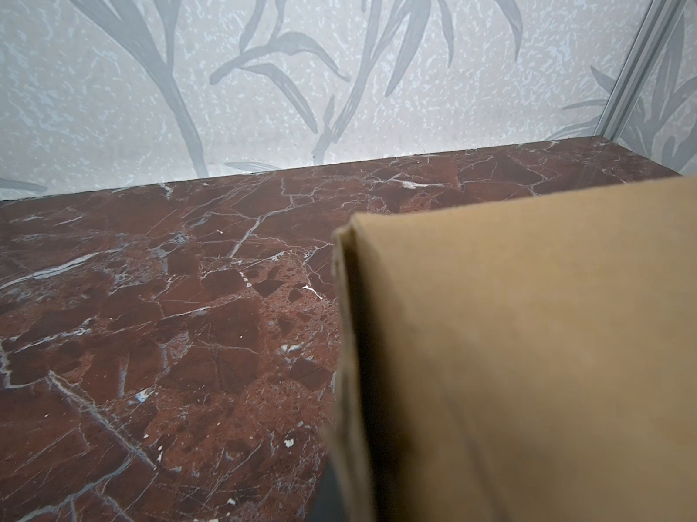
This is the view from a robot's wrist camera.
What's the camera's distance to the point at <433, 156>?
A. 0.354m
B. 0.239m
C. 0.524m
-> C. 0.524m
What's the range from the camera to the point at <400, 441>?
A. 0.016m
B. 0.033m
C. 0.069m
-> C. 0.069m
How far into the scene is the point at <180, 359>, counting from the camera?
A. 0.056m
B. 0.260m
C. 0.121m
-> B. 0.260m
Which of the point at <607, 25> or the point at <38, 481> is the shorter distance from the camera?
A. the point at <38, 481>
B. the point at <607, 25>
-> A. the point at <38, 481>
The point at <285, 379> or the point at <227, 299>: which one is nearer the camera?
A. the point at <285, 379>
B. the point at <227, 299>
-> A. the point at <285, 379>
